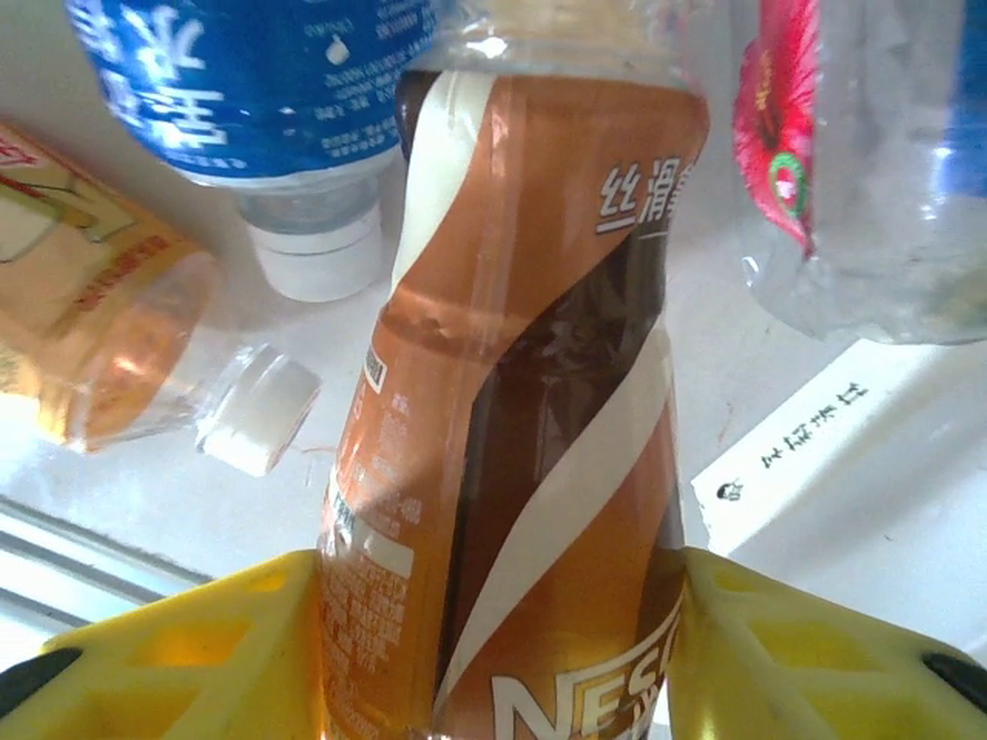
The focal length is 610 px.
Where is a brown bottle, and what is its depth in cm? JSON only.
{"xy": [509, 386], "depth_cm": 6.4}
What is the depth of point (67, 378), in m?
0.13
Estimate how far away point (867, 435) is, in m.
0.14
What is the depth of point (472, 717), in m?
0.07
